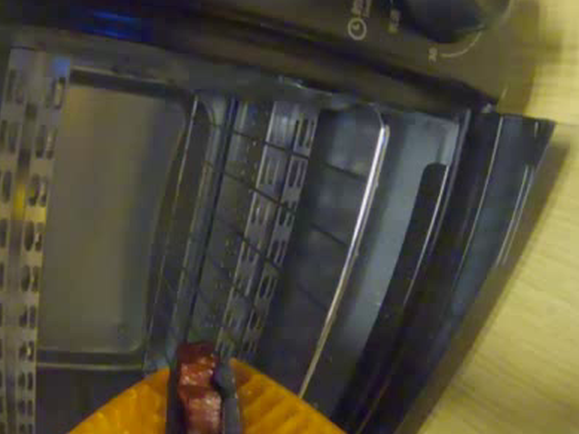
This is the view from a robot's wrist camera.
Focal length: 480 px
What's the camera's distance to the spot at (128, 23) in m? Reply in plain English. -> 0.086 meters, roughly.
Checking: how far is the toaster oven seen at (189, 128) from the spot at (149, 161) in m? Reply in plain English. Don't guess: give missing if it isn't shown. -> 0.039 meters
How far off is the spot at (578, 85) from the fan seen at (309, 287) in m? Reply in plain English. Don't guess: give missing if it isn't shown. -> missing
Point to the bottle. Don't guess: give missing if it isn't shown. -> missing
